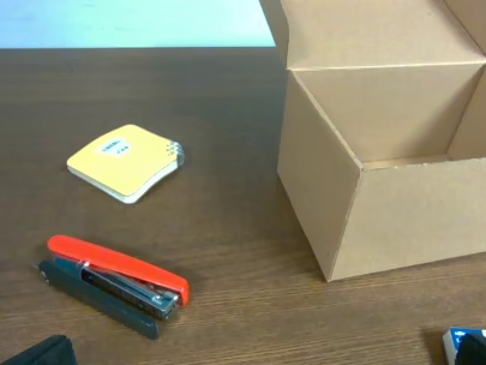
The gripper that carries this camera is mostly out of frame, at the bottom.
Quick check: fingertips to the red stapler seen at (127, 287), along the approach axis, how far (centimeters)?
13.2
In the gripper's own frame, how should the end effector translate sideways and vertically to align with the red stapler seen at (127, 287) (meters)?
left 0.091; down 0.078
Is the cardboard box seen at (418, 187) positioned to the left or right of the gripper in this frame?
right
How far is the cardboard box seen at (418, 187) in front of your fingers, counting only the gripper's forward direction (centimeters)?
15.2
